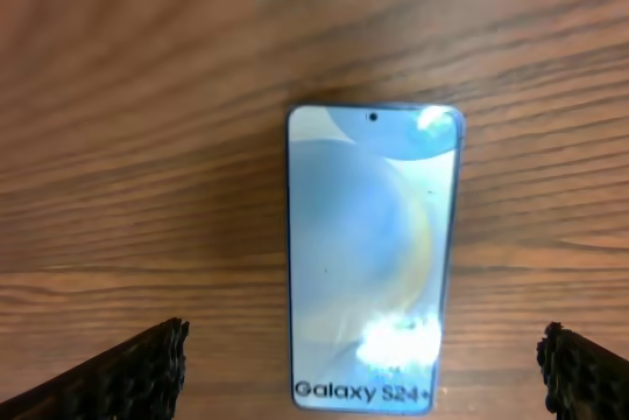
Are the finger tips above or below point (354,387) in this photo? Above
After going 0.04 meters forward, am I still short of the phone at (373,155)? Yes
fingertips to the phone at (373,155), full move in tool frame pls Right 0.003 meters, then up 0.022 meters, then forward 0.086 meters
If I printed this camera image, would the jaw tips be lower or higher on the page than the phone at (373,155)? Lower
